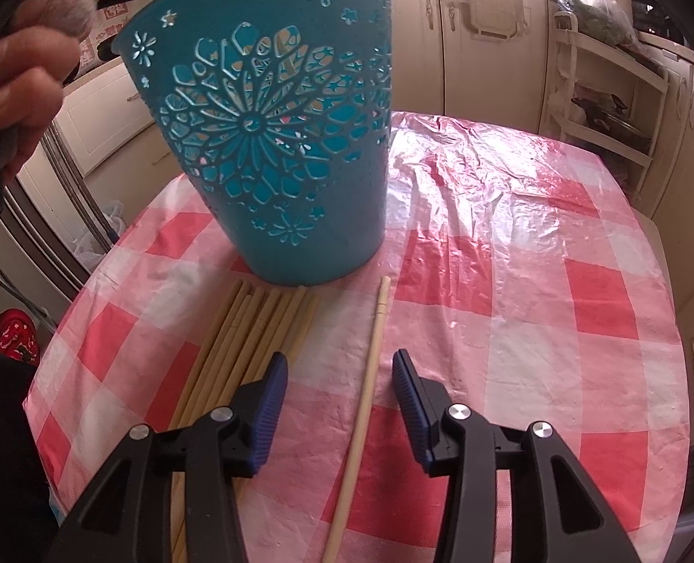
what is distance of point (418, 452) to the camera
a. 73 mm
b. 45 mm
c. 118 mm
a. 73 mm
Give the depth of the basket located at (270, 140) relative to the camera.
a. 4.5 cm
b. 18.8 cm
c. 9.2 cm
c. 9.2 cm
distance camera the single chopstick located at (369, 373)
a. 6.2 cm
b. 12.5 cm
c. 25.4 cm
b. 12.5 cm
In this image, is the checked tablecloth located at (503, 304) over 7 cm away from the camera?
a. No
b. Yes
b. Yes
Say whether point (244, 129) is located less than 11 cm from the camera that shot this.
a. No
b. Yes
b. Yes
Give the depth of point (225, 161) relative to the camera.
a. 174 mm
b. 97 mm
b. 97 mm
